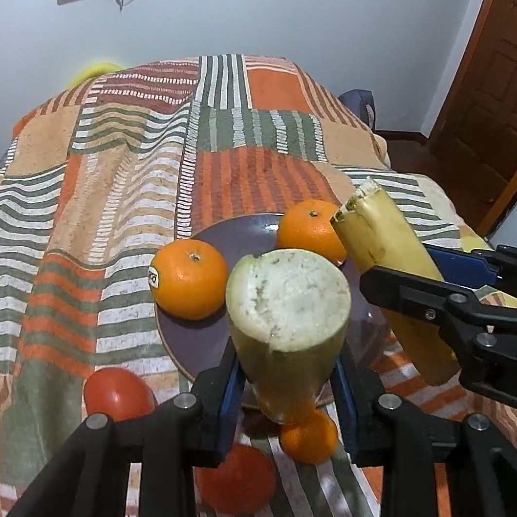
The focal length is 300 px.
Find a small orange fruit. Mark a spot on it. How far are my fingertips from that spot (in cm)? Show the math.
Where the fingertips would meet: pixel (289, 346), depth ≈ 13.1 cm
Small orange fruit: pixel (186, 273), depth ≈ 20.1 cm
Ahead = object depth - fingertip depth = 20.1 - 13.1 = 7.0 cm
Right of the fingertips ≈ -7.2 cm
Down from the fingertips ≈ -3.1 cm
Straight-line distance = sqrt(ahead^2 + right^2 + down^2) = sqrt(7.0^2 + (-7.2)^2 + (-3.1)^2) = 10.5 cm
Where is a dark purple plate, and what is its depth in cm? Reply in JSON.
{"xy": [194, 346], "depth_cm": 20.9}
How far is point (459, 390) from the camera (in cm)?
21.0
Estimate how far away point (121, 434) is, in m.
0.06
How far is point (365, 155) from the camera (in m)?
0.50
